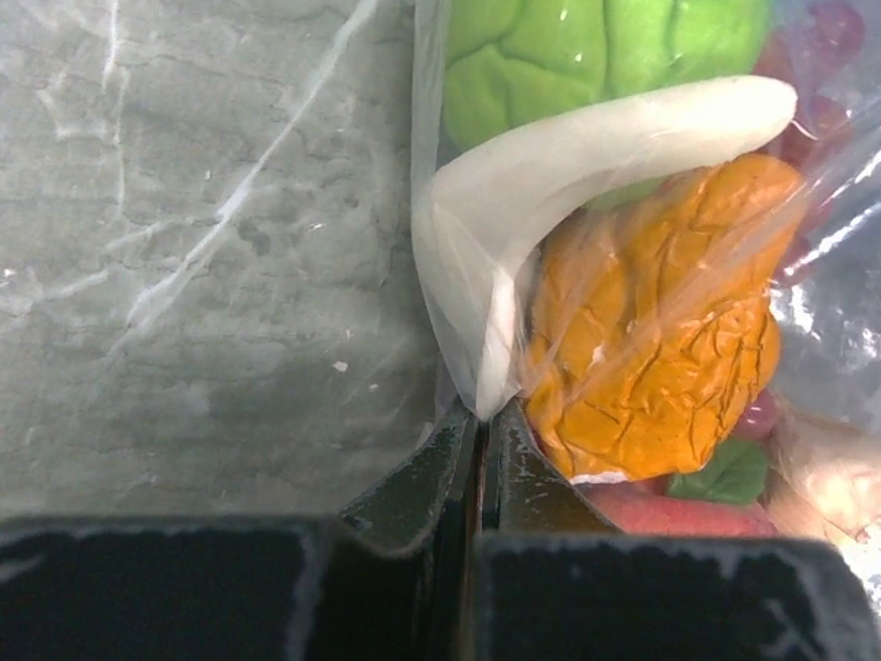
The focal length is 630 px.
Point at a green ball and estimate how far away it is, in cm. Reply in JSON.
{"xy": [562, 44], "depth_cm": 11.8}
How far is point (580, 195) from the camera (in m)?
0.130
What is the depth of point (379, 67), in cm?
14.9
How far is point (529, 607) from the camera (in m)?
0.031
